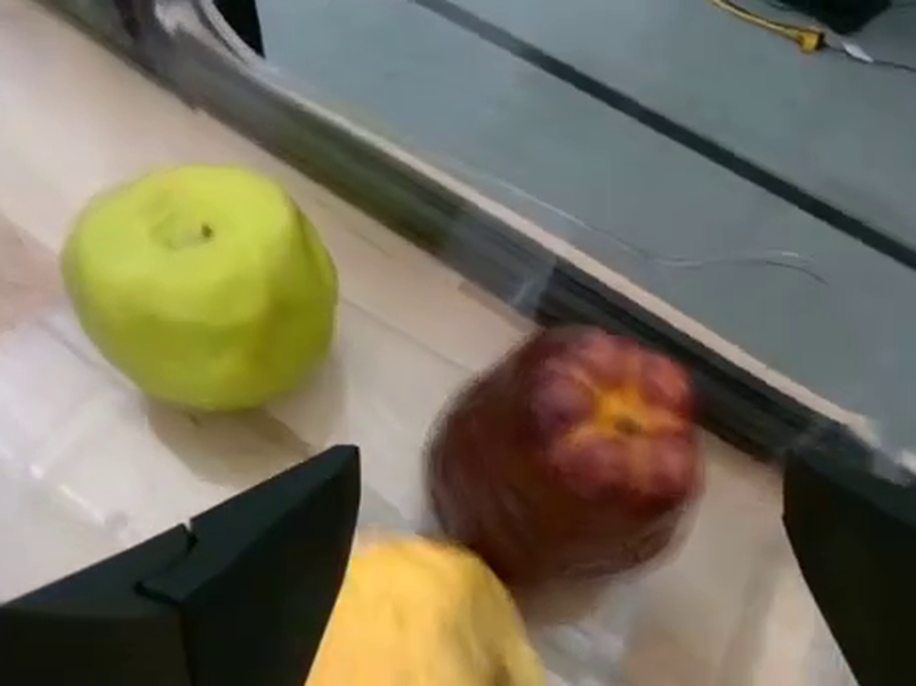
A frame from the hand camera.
Keeping the yellow-red toy fruit at pixel [569, 457] where it is, which way must the green toy apple be moved to reach it, right or left?
Answer:
right
Which direction in the image, down or up, should the green toy apple be moved toward the yellow-red toy fruit at pixel [569, 457]?
Answer:
down
Is the green toy apple thinner than 10 cm in width?
Answer:
yes
